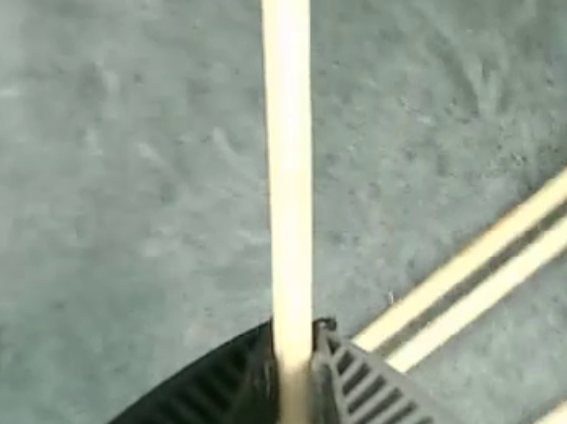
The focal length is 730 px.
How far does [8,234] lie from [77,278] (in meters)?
0.022

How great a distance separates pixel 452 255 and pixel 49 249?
0.111 metres

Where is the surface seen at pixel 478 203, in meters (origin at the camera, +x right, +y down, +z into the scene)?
(0.050, -0.002, 0.185)

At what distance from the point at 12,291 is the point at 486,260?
0.441 ft

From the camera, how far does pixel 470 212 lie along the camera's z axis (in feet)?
0.610

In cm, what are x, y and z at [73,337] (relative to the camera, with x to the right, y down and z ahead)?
(-6.2, 3.7, 21.8)

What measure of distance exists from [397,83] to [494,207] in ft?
0.132

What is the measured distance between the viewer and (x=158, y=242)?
0.666 ft

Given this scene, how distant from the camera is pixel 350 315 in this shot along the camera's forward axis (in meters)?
0.202

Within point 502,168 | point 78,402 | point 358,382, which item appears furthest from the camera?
point 78,402

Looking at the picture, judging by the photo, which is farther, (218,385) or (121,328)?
(121,328)

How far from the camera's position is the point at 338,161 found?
18.7cm

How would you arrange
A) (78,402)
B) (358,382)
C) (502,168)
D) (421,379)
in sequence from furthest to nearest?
1. (78,402)
2. (421,379)
3. (502,168)
4. (358,382)

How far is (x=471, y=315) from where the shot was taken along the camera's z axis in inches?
7.61

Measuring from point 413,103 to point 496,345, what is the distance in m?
0.071

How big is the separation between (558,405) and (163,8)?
0.486 feet

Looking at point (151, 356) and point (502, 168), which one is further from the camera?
point (151, 356)

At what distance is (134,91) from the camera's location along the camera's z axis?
7.42 inches

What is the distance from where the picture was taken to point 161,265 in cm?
20.5

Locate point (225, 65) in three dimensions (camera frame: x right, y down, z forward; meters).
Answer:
(-0.014, -0.036, 0.182)

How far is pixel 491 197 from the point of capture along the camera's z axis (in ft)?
0.602

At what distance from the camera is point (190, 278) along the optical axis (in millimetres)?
206

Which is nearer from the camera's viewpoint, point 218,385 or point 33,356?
point 218,385
